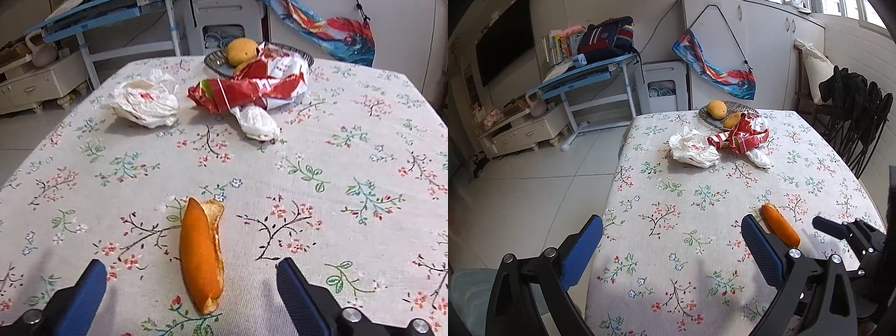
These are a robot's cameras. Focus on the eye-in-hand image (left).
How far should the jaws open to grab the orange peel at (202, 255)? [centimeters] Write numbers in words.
Two centimetres
